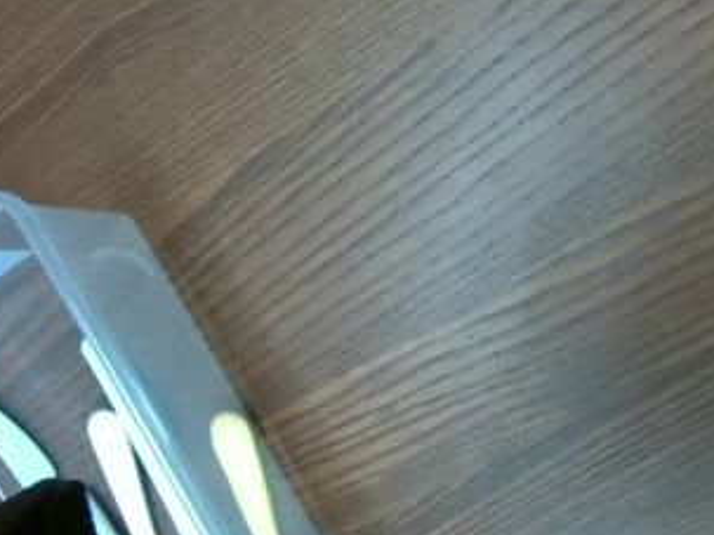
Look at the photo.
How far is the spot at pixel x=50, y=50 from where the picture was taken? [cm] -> 42.4 centimeters
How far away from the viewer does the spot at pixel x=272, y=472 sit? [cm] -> 40.3 centimeters
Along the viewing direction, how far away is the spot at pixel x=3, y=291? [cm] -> 44.0 centimeters
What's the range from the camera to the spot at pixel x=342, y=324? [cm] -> 38.9 centimeters
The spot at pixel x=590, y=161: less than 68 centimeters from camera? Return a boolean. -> true
